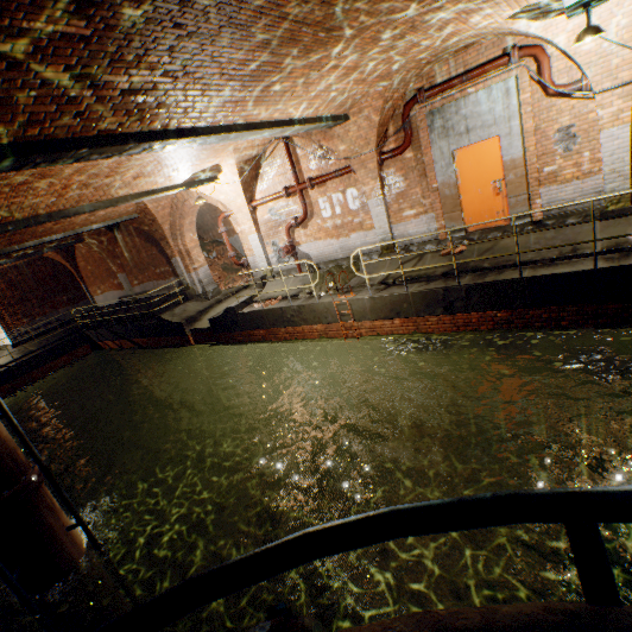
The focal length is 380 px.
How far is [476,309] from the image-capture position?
9059 millimetres

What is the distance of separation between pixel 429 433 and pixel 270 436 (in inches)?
235

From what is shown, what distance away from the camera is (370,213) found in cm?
1188

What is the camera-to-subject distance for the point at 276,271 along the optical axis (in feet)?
48.0

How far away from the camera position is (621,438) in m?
8.69

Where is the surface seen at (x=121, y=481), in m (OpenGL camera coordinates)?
(-8.12, -6.93, -15.01)

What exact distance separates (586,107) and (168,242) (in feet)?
48.4

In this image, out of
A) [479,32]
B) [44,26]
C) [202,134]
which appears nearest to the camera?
[44,26]

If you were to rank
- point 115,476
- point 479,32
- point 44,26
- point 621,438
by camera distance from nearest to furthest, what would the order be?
point 44,26
point 479,32
point 621,438
point 115,476

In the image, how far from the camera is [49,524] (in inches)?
216

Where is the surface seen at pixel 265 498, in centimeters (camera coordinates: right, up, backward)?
(-164, -587, -1176)

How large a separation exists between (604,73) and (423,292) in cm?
529

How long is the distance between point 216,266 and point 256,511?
43.8 ft

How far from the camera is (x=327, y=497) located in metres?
11.0

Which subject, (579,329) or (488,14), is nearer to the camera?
(488,14)

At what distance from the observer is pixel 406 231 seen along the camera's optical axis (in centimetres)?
1154

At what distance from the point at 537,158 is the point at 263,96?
22.0 ft

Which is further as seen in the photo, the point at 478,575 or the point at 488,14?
the point at 478,575

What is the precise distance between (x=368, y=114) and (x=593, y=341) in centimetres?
724

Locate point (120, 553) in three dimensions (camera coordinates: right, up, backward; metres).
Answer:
(-6.23, -7.55, -11.30)

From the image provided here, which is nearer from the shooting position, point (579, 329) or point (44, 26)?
point (44, 26)

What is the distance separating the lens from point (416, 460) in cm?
1081

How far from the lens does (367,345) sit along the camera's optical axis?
11.1m
